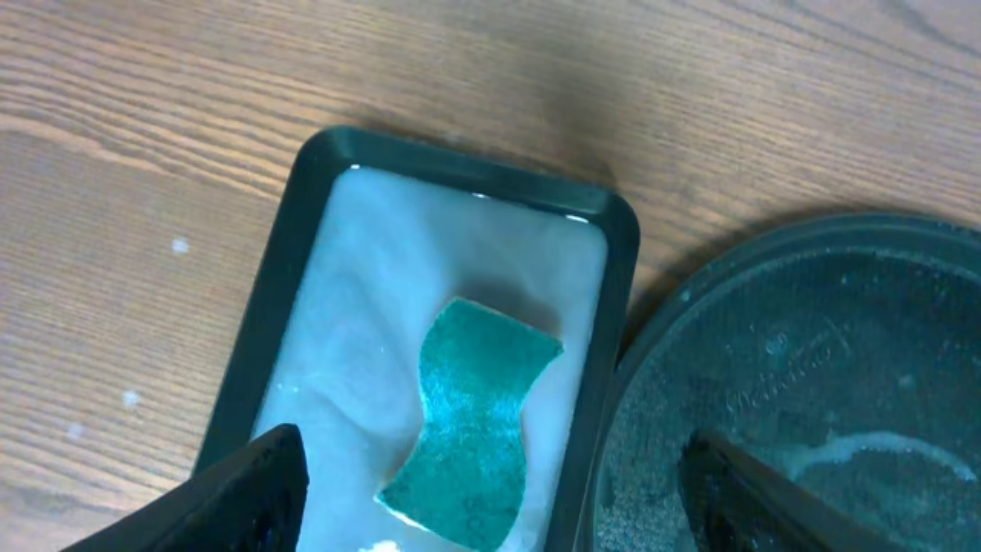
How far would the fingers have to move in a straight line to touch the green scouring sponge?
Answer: Around 6.6 inches.
